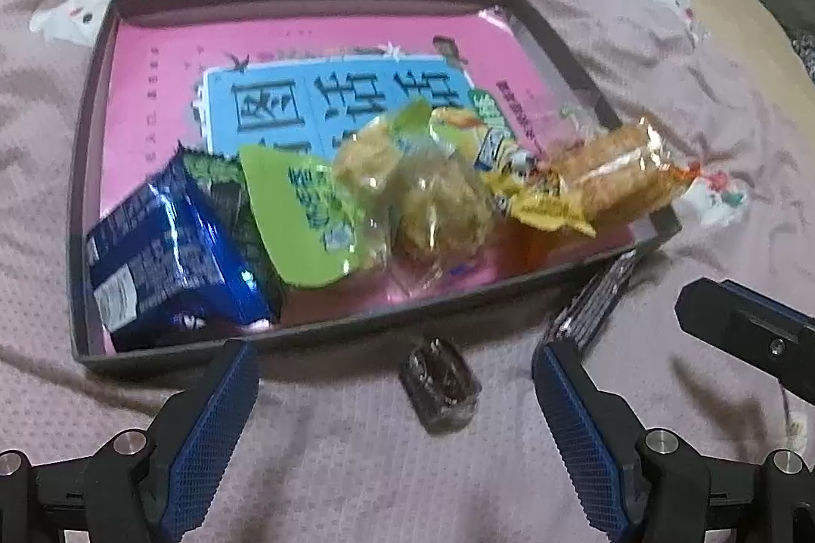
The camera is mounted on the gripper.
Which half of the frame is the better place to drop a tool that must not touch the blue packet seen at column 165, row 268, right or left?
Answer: right
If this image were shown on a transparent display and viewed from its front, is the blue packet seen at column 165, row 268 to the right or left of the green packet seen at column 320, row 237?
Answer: left
